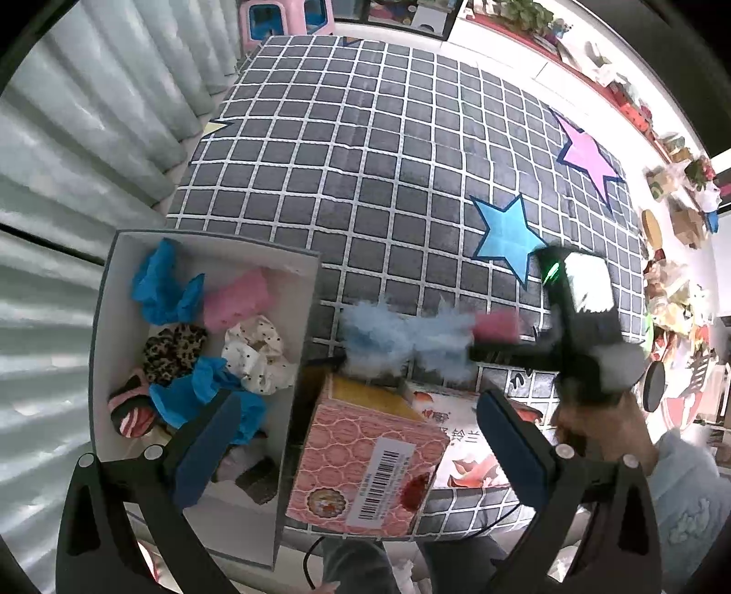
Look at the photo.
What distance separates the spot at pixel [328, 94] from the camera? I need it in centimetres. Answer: Approximately 30.0 centimetres
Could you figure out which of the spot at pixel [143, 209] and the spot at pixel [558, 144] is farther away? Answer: The spot at pixel [143, 209]
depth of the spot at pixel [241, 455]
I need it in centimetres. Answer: Approximately 21.8 centimetres
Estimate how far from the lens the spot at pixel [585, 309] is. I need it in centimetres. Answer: Approximately 14.4 centimetres
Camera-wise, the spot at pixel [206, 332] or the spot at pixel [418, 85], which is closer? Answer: The spot at pixel [206, 332]
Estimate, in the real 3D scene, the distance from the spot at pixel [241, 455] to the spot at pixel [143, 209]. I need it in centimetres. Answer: Approximately 85.9 centimetres
